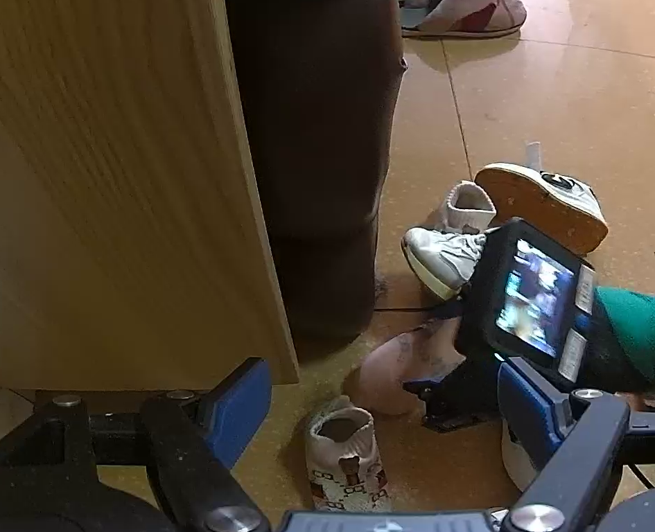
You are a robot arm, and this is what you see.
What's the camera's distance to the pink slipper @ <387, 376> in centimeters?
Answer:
45.0 centimetres
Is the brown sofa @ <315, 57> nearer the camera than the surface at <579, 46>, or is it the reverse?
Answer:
the brown sofa @ <315, 57>
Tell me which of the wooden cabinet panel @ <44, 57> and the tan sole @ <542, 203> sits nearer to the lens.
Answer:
the wooden cabinet panel
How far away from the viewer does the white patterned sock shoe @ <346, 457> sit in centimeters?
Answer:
41.7 centimetres
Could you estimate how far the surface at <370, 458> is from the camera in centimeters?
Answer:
42.6 centimetres
